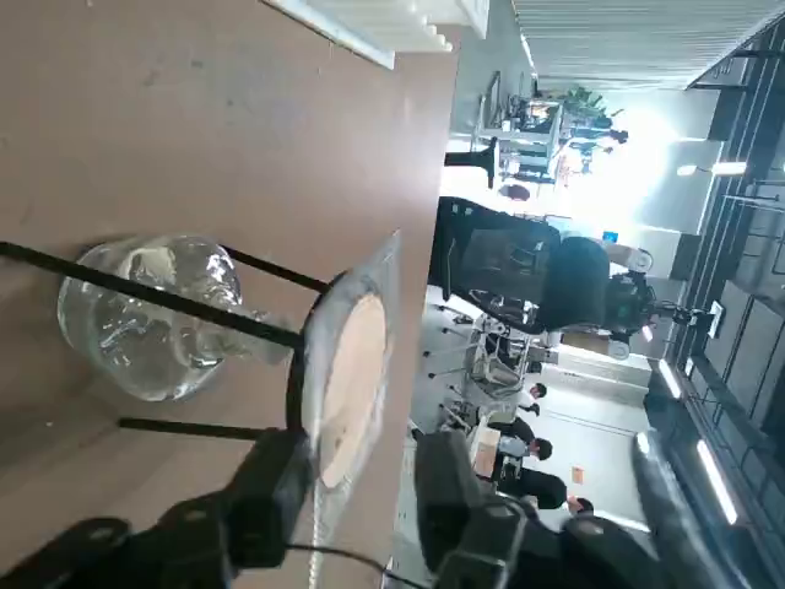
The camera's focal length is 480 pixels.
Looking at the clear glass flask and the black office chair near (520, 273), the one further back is the black office chair.
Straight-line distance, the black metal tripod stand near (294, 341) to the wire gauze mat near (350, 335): 1 in.
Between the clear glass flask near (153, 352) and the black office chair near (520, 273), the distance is 67 in.
